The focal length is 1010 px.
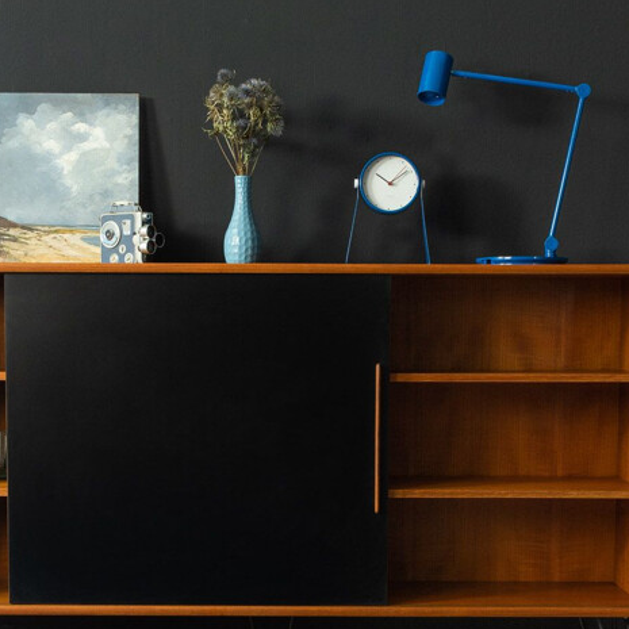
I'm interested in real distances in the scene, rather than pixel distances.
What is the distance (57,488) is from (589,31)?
2.20m

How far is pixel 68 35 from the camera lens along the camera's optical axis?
130 inches

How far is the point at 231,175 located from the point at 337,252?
42 cm

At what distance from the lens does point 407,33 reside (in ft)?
11.0

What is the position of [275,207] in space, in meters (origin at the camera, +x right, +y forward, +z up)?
(-0.13, 3.28, 0.34)

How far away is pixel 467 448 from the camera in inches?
128

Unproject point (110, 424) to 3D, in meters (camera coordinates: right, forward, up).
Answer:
(-0.59, 2.87, -0.32)

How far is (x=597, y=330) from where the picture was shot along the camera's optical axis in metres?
3.28

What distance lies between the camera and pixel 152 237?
3145mm

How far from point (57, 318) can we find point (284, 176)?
89cm

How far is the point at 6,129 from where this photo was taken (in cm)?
325

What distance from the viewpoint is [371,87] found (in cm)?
332

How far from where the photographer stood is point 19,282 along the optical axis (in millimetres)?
2884

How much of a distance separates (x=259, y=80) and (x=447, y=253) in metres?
0.81

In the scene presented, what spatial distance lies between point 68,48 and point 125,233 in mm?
674

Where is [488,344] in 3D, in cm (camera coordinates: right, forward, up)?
(56, 327, -10)

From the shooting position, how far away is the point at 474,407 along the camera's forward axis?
3.27 meters

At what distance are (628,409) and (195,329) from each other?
1.39 meters
